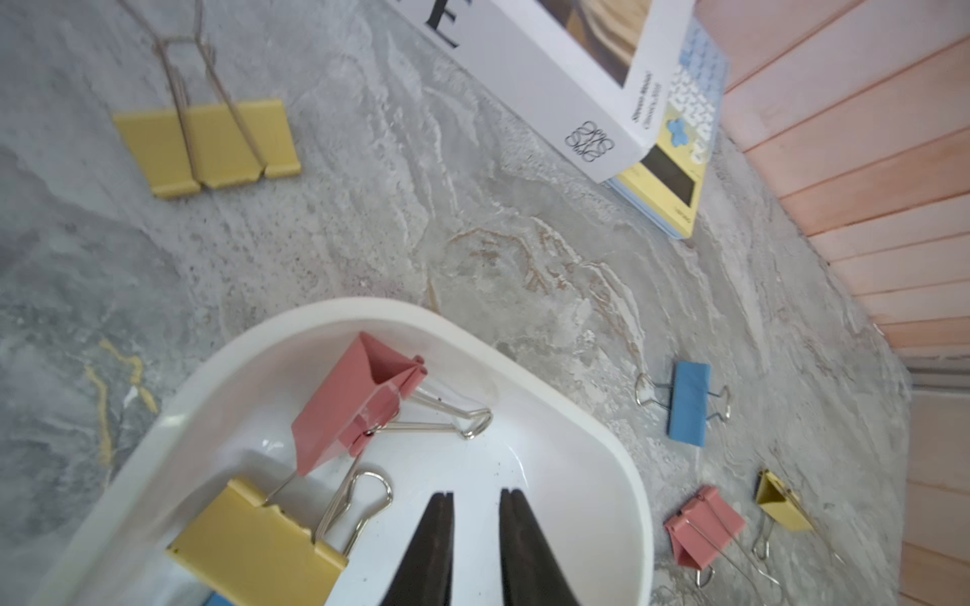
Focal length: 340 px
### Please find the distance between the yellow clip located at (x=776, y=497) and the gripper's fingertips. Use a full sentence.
The gap between the jaw tips and the yellow clip located at (x=776, y=497) is about 11.5 in.

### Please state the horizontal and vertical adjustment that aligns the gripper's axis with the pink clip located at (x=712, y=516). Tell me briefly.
Go 6.1 in right and 4.9 in down.

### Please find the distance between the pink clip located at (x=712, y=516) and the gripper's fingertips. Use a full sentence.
The gap between the jaw tips and the pink clip located at (x=712, y=516) is about 8.4 in.

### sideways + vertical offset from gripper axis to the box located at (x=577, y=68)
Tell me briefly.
The gripper should go 1.9 in right and 4.4 in up.

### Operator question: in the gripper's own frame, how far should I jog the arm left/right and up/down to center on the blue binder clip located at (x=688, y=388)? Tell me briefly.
Shift 5.4 in right and 2.1 in down.

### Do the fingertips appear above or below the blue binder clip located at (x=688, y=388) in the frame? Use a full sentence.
The fingertips appear below the blue binder clip located at (x=688, y=388) in the frame.

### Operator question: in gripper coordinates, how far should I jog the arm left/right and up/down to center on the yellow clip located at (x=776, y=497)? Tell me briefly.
Move the gripper 9.0 in right and 5.8 in down.

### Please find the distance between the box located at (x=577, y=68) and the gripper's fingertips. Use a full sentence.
The gap between the jaw tips and the box located at (x=577, y=68) is about 7.0 in.

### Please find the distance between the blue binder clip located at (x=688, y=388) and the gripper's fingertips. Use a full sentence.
The gap between the jaw tips and the blue binder clip located at (x=688, y=388) is about 7.3 in.

